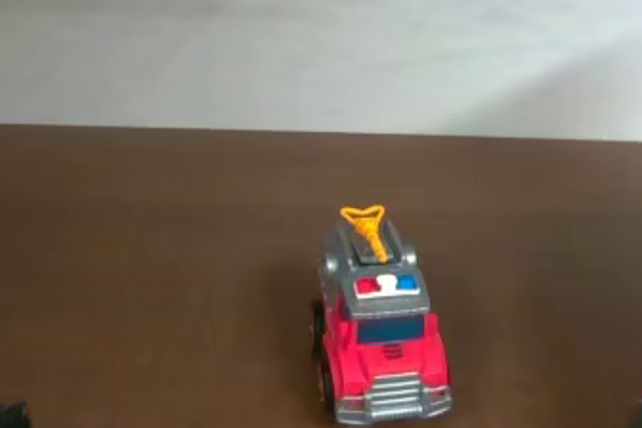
- the depth at the red fire truck? Answer in metres.
- 0.297 m.
- Measure the red fire truck for me, longest side. Answer in metres.
- 0.113 m.
